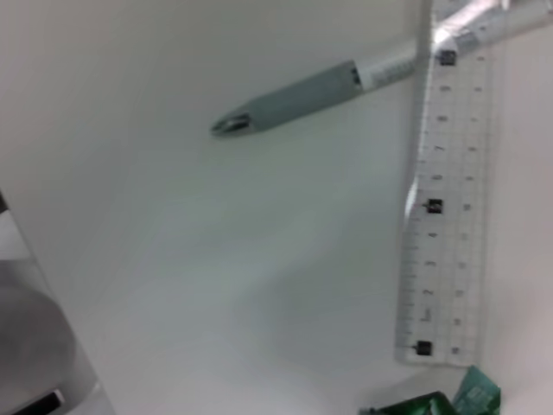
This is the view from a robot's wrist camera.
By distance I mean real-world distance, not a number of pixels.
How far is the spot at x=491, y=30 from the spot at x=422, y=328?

Estimated: 10.5 cm.

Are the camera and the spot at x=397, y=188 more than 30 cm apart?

No.

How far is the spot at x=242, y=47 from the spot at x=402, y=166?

Roughly 7.3 cm.

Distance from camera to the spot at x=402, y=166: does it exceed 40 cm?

No.

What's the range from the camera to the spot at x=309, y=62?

Around 19.1 cm.

